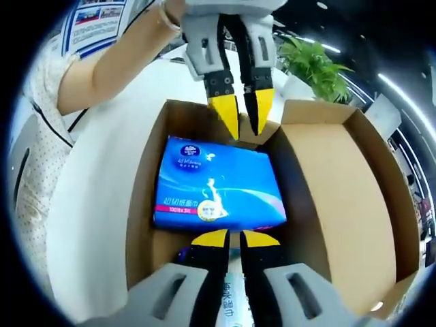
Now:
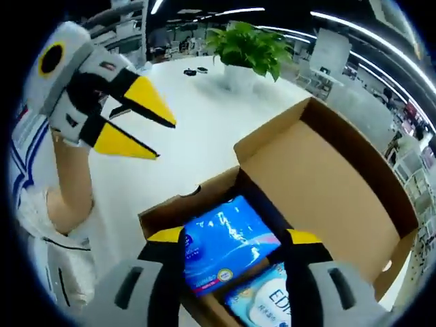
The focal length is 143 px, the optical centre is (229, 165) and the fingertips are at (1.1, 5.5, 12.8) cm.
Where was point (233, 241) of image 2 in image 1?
[241, 181]
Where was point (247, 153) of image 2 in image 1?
[291, 119]
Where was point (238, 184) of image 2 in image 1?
[268, 144]
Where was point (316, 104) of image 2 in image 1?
[361, 117]
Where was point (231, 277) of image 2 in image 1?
[215, 220]
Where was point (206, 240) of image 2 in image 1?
[213, 162]
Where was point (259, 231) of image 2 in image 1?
[271, 191]
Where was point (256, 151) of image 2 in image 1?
[299, 123]
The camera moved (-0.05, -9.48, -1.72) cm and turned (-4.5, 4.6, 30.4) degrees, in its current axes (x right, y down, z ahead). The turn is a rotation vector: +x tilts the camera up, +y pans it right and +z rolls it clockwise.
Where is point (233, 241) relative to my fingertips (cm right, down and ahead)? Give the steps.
In image 1: (241, 181)
Lens distortion: too large to triangulate
Estimated depth ≈ 16.1 cm
Right of the camera ≈ 0.5 cm
Down from the camera ≈ 9.4 cm
From the fingertips = (right, down, depth) − fingertips = (0.5, 9.4, 16.1) − (1.1, 5.5, 12.8) = (-0.6, 3.9, 3.3) cm
If I closed now, would that point be between the fingertips? no
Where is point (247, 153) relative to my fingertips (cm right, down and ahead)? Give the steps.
In image 1: (291, 119)
Lens distortion: too large to triangulate
Estimated depth ≈ 19.2 cm
Right of the camera = (x − centre x) × depth ÷ focal length = (247 − 229) × 19.2 ÷ 143 = 2.4 cm
Down from the camera = (y − centre y) × depth ÷ focal length = (153 − 165) × 19.2 ÷ 143 = -1.6 cm
From the fingertips = (right, down, depth) − fingertips = (2.4, -1.6, 19.2) − (1.1, 5.5, 12.8) = (1.3, -7.1, 6.4) cm
If I closed now, would that point be between the fingertips? no
